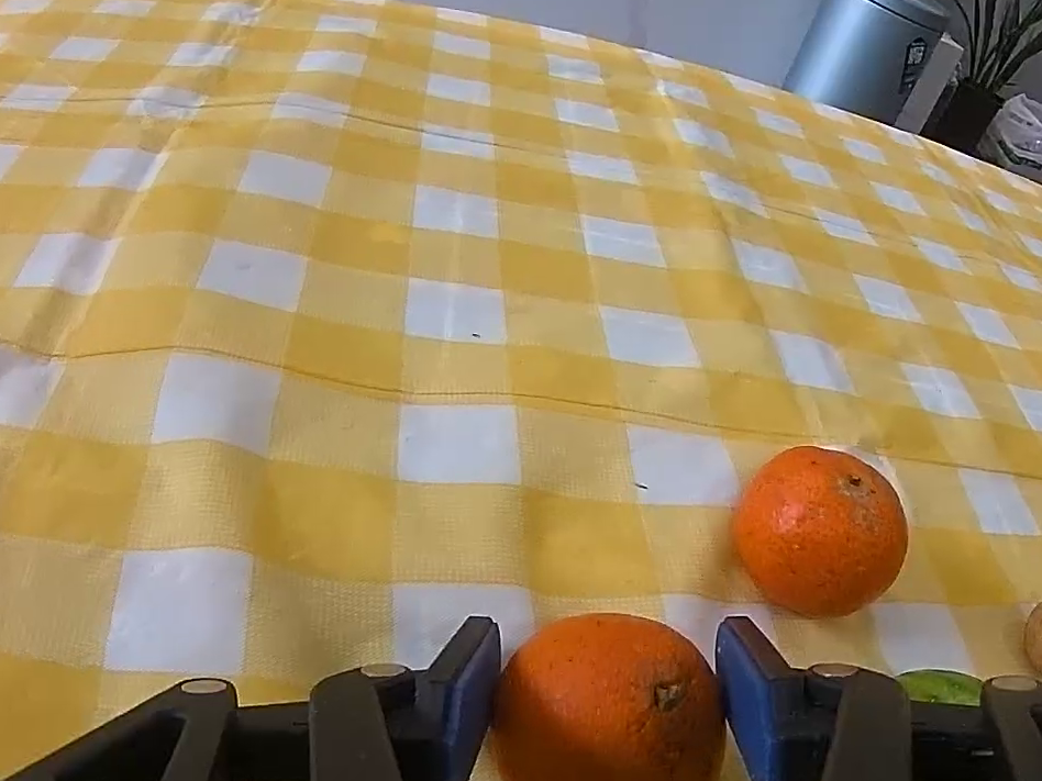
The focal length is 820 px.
How much is the width of the orange at (818,520)? Roughly is fine.
Answer: 4cm
